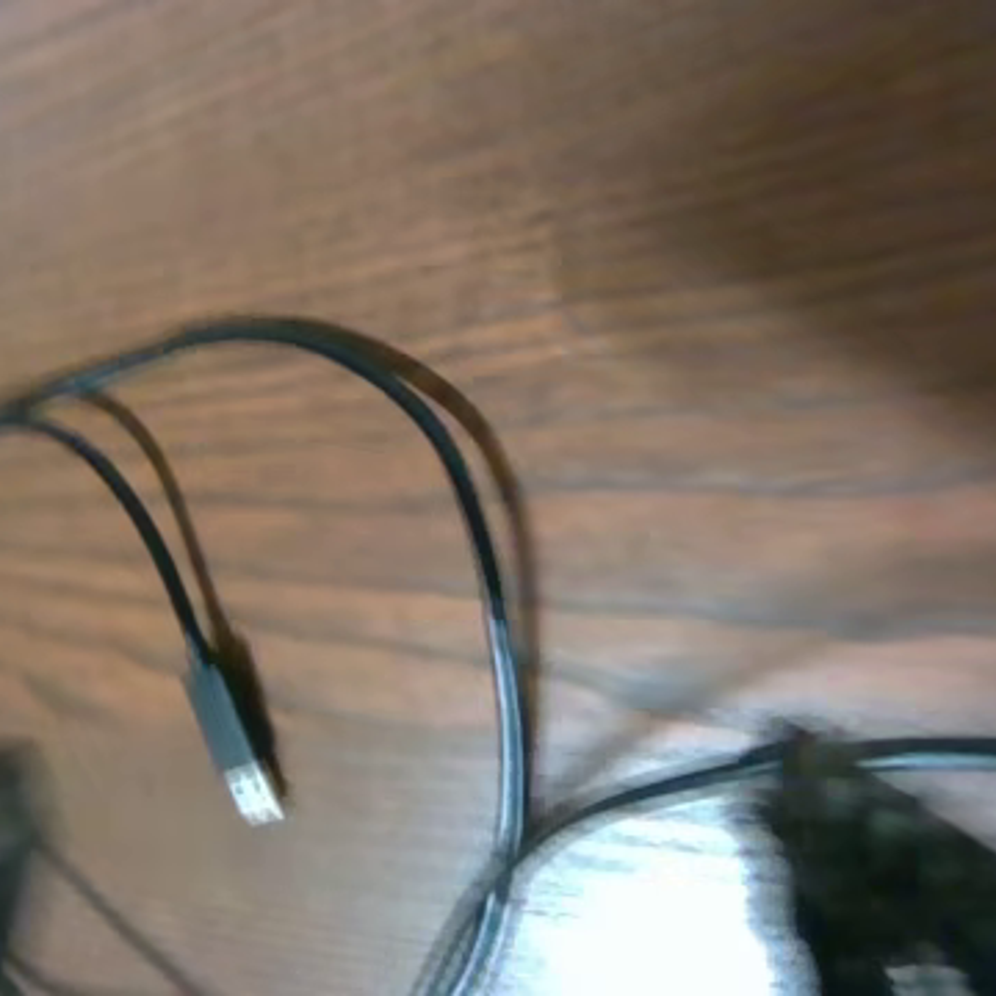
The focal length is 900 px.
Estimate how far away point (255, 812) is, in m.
0.230
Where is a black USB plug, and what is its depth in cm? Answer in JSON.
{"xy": [222, 687], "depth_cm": 22.7}
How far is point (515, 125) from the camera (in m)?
0.192
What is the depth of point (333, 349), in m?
0.212
